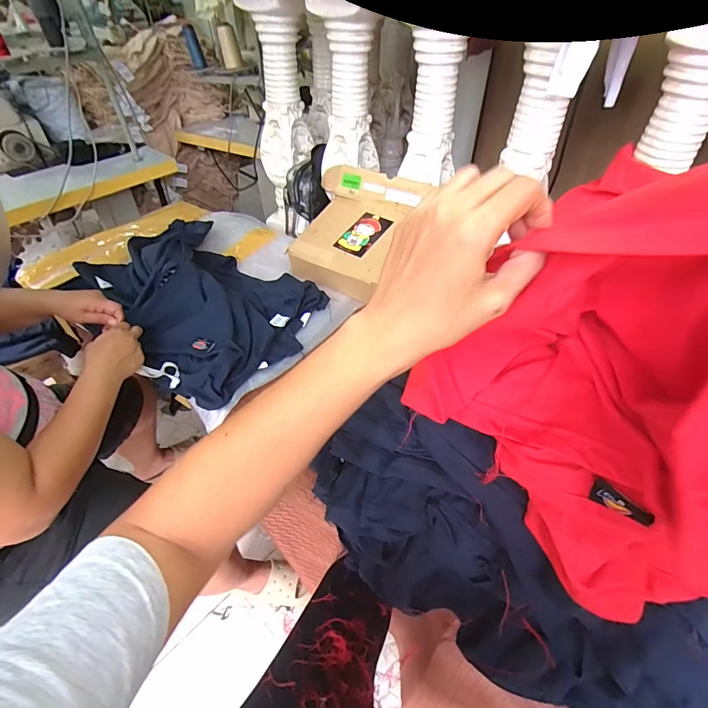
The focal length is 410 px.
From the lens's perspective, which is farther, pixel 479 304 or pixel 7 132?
pixel 7 132

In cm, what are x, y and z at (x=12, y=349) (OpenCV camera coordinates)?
(-85.5, -1.2, 102.3)

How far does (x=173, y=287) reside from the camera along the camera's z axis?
0.819 m

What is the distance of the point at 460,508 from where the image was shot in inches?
14.78

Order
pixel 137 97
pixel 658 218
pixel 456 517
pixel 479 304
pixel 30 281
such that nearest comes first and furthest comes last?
pixel 658 218 < pixel 479 304 < pixel 456 517 < pixel 30 281 < pixel 137 97

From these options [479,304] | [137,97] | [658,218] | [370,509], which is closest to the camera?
[658,218]

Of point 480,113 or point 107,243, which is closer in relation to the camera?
point 107,243

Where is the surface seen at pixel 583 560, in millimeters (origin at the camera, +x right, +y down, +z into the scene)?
(163, 147, 290)

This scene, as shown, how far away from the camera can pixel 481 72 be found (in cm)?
123.2

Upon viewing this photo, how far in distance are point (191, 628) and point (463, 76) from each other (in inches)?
67.52

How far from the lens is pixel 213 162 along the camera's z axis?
1.706 m

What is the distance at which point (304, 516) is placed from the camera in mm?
780

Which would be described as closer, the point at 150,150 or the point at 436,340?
the point at 436,340

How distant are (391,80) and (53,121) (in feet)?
3.485

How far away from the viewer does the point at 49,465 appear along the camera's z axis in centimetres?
51.0

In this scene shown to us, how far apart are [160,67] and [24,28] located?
1.273 ft

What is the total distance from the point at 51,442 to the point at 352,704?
510 millimetres

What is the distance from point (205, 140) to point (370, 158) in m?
0.731

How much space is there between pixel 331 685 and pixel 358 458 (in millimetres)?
324

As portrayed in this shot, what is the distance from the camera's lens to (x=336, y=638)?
22.32 inches

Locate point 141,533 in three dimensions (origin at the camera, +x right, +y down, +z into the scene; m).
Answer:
(-0.136, 0.115, 0.262)

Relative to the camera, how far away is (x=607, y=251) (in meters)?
0.218

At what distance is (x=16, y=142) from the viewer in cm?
113.0
